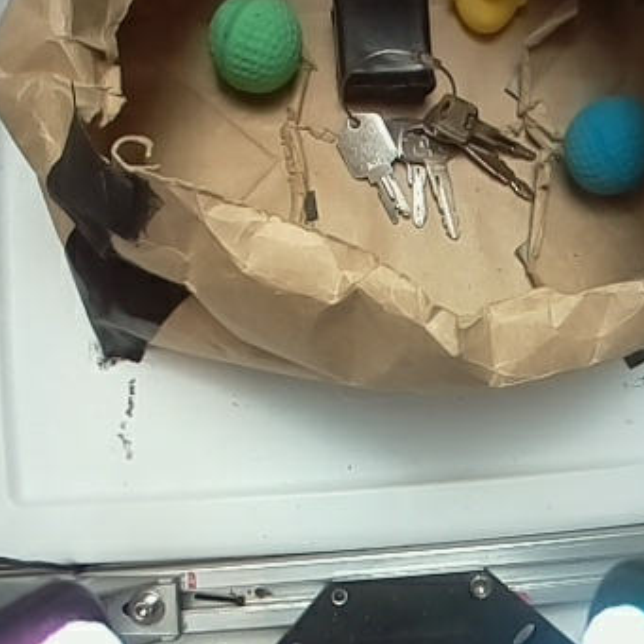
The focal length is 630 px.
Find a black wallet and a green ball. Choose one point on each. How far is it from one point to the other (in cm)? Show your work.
Black wallet: at (382, 34), depth: about 26.7 cm
Green ball: at (254, 42), depth: about 25.7 cm
Offset across the image: about 5.6 cm
Depth offset = 26.7 - 25.7 = 1.0 cm
Total distance = sqrt(offset across the image^2 + depth offset^2) = sqrt(5.6^2 + 1.0^2) = 5.7 cm
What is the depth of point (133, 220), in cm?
18.4
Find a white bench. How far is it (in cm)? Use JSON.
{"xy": [382, 446], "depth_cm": 28.0}
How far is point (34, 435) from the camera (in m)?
0.28
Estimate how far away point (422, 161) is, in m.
0.28
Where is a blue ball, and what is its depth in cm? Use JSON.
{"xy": [609, 146], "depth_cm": 25.4}
